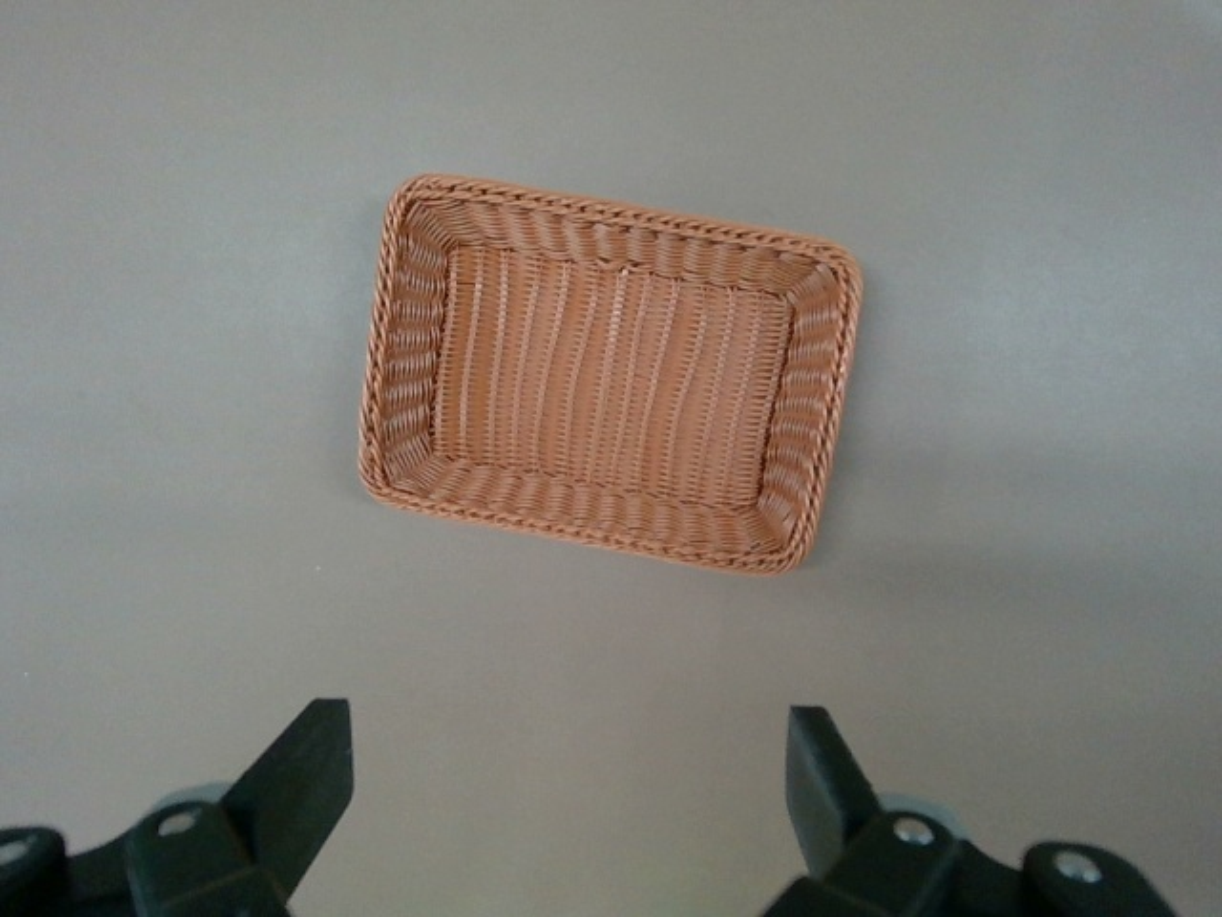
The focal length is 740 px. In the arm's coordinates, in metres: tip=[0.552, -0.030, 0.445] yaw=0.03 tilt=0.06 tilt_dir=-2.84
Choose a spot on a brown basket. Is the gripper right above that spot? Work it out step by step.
Brown basket: pixel (608, 373)
Where the gripper would land: (636, 486)
Offset right in the picture ≈ -0.021 m
Offset up in the picture ≈ 0.092 m
Picture right, in the arm's axes = (cos(yaw), sin(yaw)) = (cos(0.03), sin(0.03)) = (1.000, 0.030)
Picture up, in the arm's axes = (-sin(yaw), cos(yaw)) = (-0.030, 1.000)
Move = offset right × picture right + offset up × picture up = -0.021 × (1.000, 0.030) + 0.092 × (-0.030, 1.000) = (-0.024, 0.091) m
Target = tip + move = (0.552, -0.030) + (-0.024, 0.091) = (0.528, 0.061) m
Distance to move = √((-0.024)² + 0.091²) = 0.094 m
Lined up (within 0.02 m)? 0.094 ≥ 0.02, so no
